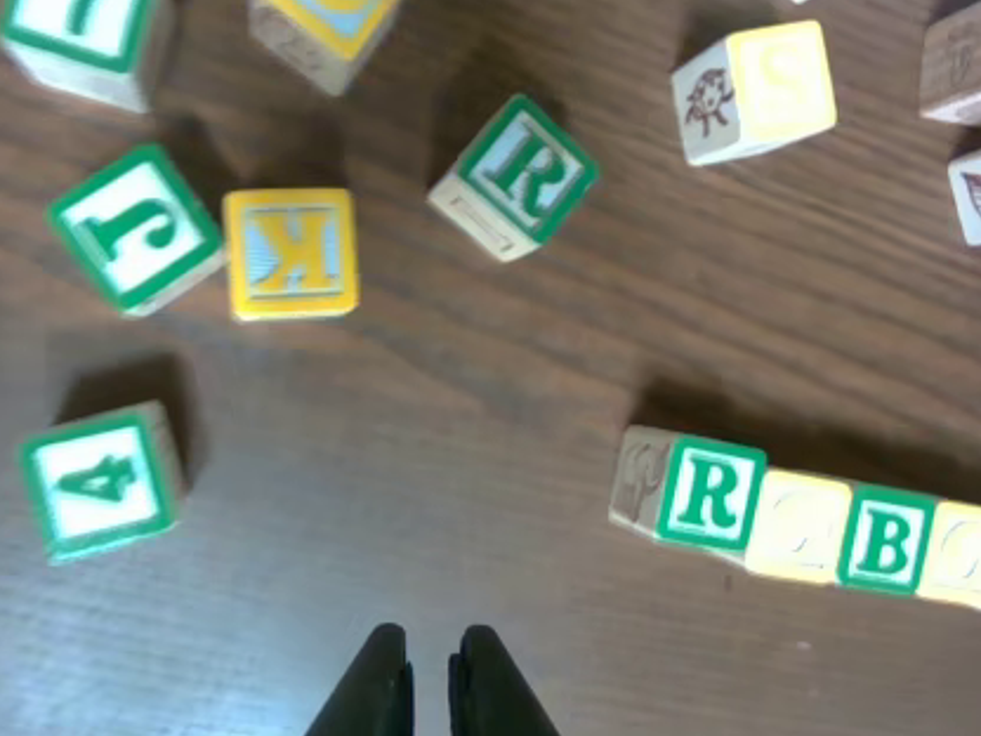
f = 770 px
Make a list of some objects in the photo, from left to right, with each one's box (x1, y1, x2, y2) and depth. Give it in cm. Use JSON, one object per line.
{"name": "wooden letter block", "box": [21, 403, 184, 564], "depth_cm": 18.2}
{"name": "wooden letter block", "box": [50, 146, 224, 316], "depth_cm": 18.0}
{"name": "wooden letter block", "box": [224, 189, 358, 321], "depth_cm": 18.7}
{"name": "wooden letter block", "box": [429, 94, 599, 262], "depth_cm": 19.8}
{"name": "wooden letter block", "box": [608, 427, 677, 538], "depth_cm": 22.6}
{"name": "wooden letter block", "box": [656, 436, 766, 554], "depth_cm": 21.5}
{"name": "wooden letter block", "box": [672, 21, 837, 165], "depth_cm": 21.0}
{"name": "wooden letter block", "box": [743, 469, 854, 585], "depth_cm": 22.1}
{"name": "wooden letter block", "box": [837, 486, 936, 597], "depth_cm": 22.8}

